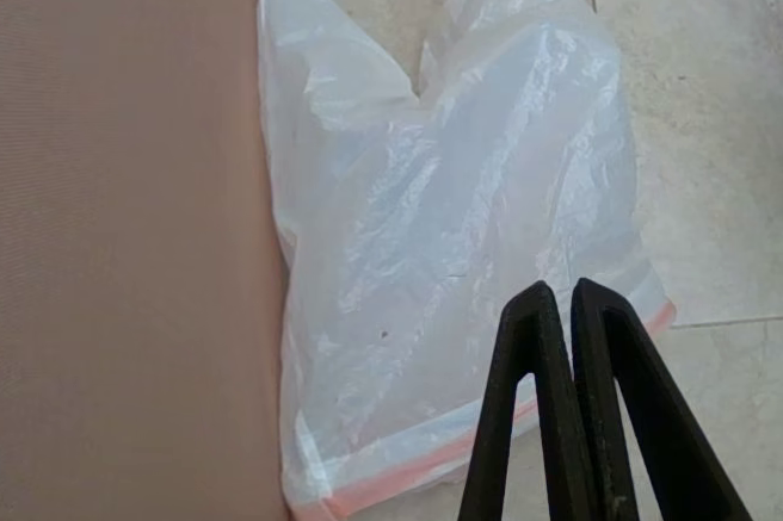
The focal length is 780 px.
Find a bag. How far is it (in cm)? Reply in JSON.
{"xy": [455, 190], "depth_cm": 58.3}
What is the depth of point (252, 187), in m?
0.57
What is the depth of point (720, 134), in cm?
75.4
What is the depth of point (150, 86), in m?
0.41
